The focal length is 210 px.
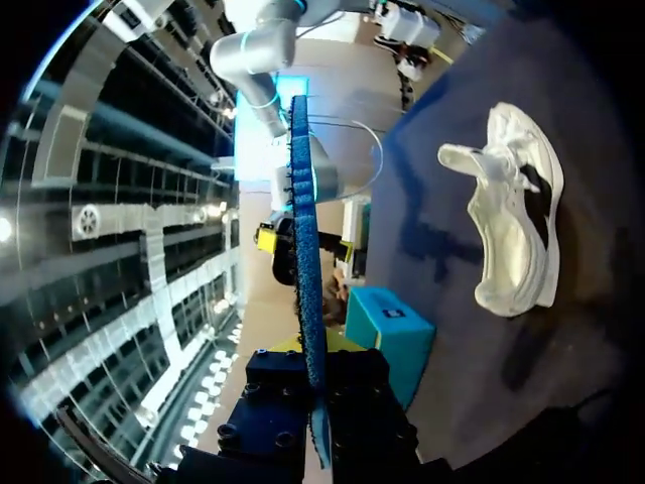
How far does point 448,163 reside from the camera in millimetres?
194

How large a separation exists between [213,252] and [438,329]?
748.6 centimetres

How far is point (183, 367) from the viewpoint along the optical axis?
4.411 metres

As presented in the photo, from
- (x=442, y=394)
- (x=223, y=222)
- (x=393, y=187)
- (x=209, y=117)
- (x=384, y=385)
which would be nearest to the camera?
(x=384, y=385)

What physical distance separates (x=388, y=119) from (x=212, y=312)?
24.217ft

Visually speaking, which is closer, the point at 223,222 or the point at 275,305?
the point at 275,305

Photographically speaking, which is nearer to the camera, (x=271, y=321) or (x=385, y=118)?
(x=385, y=118)

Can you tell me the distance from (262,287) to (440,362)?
8.210 feet

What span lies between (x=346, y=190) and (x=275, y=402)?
2287mm

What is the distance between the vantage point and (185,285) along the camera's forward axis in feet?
16.419

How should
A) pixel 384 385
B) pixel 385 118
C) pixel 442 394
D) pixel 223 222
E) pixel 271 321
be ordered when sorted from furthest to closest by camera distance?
pixel 223 222 → pixel 271 321 → pixel 385 118 → pixel 442 394 → pixel 384 385

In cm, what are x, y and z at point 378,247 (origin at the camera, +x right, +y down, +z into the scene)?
(25.0, 0.1, 89.9)

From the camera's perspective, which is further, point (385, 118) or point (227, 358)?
point (227, 358)

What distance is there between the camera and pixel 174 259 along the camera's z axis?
16.344ft

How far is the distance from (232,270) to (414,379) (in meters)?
7.643

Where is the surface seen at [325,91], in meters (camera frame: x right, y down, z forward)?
(0.050, -1.739, 1.917)

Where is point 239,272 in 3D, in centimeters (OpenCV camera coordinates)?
(-292.2, 91.8, 726.3)

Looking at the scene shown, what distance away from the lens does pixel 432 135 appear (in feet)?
1.475

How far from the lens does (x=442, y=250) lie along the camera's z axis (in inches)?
16.80

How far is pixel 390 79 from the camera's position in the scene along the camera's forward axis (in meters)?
1.942

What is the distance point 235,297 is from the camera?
7.393 meters

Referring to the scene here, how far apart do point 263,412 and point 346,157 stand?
7.604 feet

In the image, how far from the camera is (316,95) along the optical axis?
191.9 cm
